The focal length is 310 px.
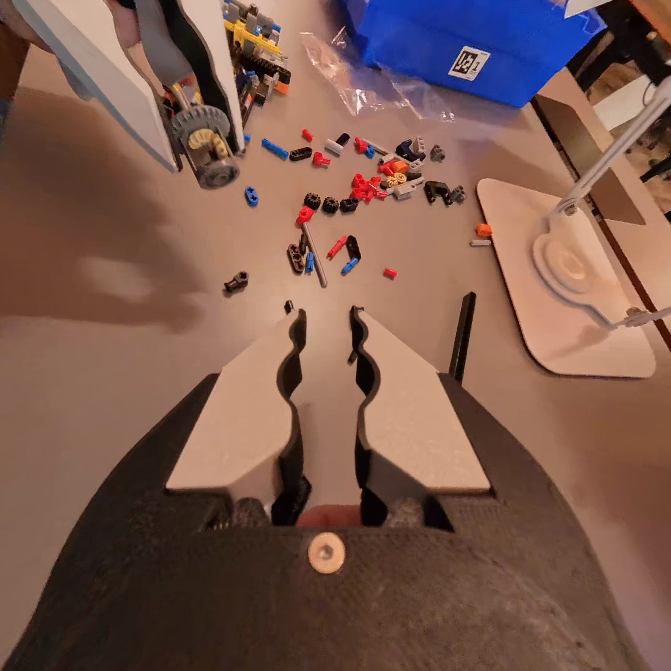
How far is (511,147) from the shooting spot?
402 mm

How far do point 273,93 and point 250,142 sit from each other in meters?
0.078

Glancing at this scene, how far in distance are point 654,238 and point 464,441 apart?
22.16 inches

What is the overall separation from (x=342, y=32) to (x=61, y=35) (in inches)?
13.69

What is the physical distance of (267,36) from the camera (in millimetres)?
319

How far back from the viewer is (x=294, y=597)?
0.044 m

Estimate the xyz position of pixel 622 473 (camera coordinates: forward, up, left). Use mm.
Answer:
(243, -109, -225)

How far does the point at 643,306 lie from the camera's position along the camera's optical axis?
0.350m

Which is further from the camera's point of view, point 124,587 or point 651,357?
point 651,357

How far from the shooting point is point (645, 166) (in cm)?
261.1

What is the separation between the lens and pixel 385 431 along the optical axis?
7.5cm

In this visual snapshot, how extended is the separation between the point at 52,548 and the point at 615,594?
0.322 metres

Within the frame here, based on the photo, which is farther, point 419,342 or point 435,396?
point 419,342

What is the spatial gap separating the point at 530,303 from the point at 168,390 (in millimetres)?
301

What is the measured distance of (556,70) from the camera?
0.410 m

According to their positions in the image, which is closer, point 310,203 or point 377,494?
point 377,494

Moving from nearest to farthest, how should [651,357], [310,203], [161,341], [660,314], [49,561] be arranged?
[49,561], [161,341], [310,203], [660,314], [651,357]

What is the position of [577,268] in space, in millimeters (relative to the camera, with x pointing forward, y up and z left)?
(317, 67, -245)

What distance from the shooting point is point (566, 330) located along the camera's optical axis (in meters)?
0.286

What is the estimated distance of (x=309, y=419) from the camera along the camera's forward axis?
18.2cm

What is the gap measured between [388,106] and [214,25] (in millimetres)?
265

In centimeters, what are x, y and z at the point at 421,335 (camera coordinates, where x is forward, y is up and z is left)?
(23.4, -0.1, -6.5)

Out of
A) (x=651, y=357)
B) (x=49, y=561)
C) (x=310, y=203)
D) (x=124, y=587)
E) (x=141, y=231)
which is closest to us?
(x=124, y=587)
